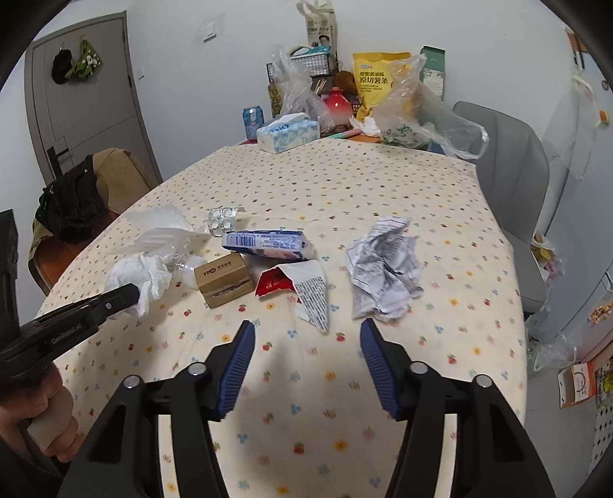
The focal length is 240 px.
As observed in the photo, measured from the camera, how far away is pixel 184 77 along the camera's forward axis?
90.8 cm

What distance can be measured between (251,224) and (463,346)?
265 mm

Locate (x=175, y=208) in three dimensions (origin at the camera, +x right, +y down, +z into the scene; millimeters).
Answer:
(-144, -59, 225)

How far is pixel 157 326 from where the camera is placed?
18.8cm

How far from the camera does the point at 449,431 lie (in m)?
0.103

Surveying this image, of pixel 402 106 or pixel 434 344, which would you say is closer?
pixel 434 344

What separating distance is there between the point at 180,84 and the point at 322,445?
5.350ft

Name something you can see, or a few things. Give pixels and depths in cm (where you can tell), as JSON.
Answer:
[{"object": "brown chair", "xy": [111, 172]}, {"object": "blue-and-white packet", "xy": [268, 241], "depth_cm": 18.8}, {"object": "torn red-and-white wrapper", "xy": [302, 287], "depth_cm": 17.1}, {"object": "blister pack", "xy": [222, 220], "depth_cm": 26.2}, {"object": "small brown box", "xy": [222, 277], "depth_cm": 18.6}, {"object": "crumpled printed paper", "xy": [382, 268], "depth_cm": 16.3}]

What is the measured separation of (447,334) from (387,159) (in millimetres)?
382

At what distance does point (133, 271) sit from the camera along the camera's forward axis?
17.3 cm

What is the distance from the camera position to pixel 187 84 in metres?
0.940

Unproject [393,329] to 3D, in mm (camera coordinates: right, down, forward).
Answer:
(68, 51, 169)

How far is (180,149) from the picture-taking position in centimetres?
129.3

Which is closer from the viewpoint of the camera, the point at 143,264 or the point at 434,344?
the point at 434,344

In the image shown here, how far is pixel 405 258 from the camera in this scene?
16.0 cm

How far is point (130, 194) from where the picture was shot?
50.6 centimetres

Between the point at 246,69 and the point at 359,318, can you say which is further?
the point at 246,69

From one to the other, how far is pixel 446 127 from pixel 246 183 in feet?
1.528
